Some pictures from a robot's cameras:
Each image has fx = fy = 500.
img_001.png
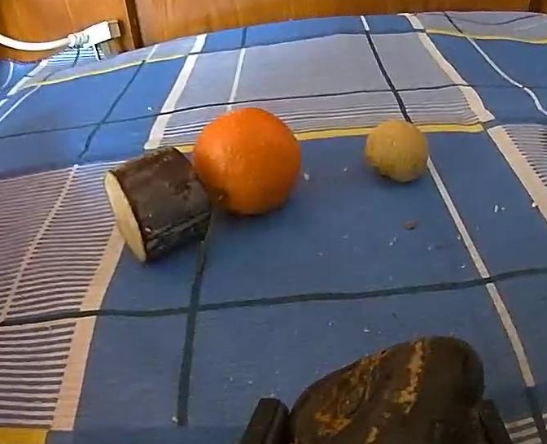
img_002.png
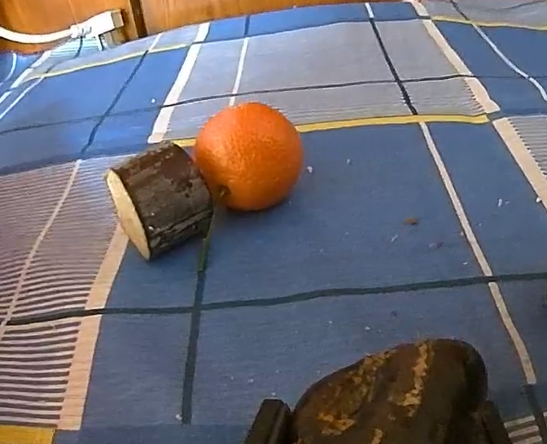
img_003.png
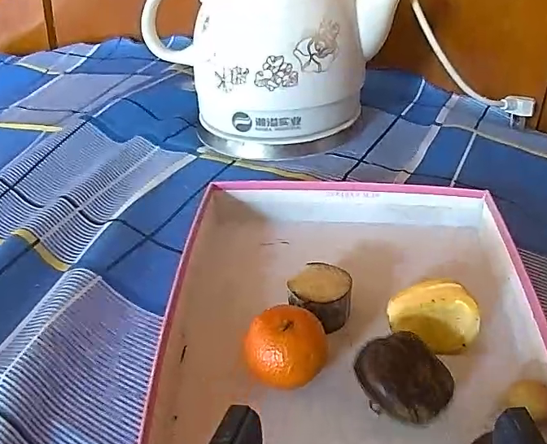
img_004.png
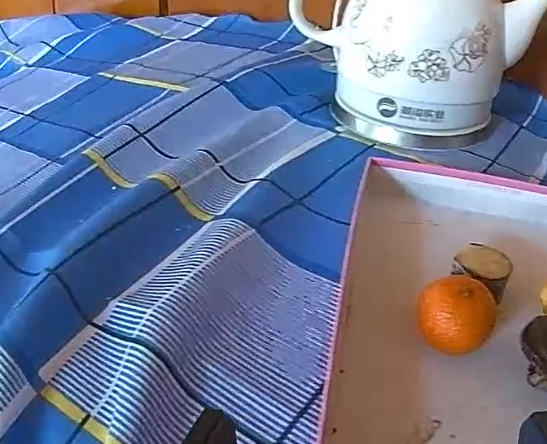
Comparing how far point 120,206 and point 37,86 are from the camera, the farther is point 37,86.
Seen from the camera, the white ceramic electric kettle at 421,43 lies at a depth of 36.9cm.
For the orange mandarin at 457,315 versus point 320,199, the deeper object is point 320,199.
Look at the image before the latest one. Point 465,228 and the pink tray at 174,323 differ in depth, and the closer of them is the pink tray at 174,323.
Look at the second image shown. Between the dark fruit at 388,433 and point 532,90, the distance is 24.1cm.
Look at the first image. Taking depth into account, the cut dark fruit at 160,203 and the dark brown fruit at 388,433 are 11.3cm apart.
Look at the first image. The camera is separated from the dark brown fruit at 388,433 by 8.3cm.
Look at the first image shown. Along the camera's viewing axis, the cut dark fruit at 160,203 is 16.8cm out.
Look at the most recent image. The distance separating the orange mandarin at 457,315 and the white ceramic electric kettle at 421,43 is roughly 24.3cm.
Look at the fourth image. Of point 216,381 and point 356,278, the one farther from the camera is point 356,278.
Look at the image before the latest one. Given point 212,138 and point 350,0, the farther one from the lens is point 212,138.
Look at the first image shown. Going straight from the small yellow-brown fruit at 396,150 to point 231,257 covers 7.9cm.
